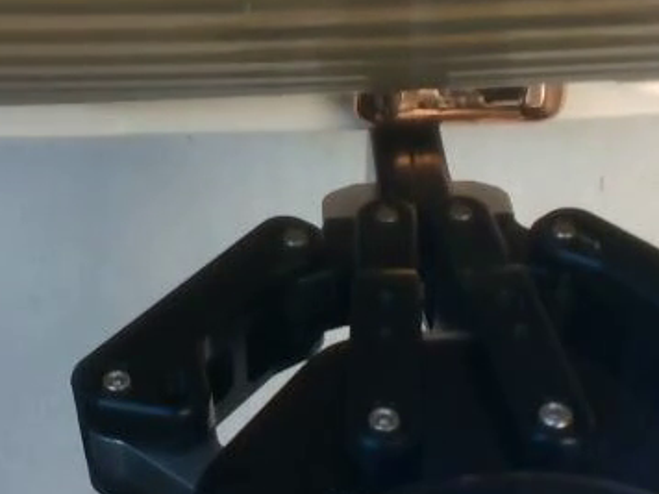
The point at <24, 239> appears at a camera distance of 43cm.
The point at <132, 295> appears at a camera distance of 43cm.
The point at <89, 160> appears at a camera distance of 42cm.
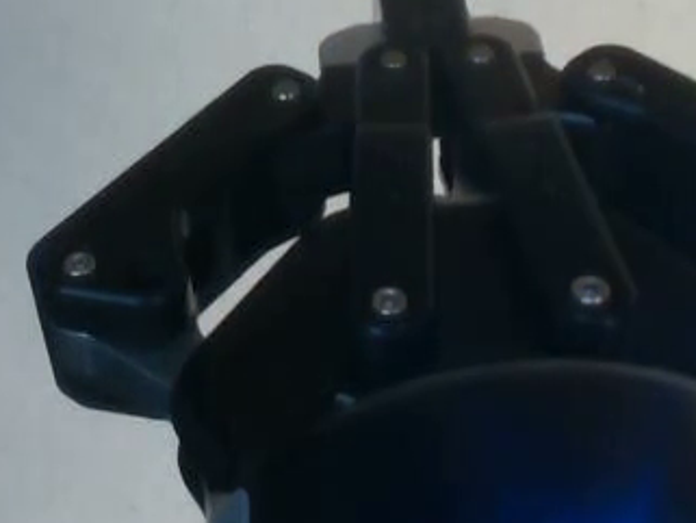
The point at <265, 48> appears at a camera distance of 50cm.
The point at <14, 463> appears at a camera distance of 68cm.
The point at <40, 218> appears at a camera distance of 56cm.
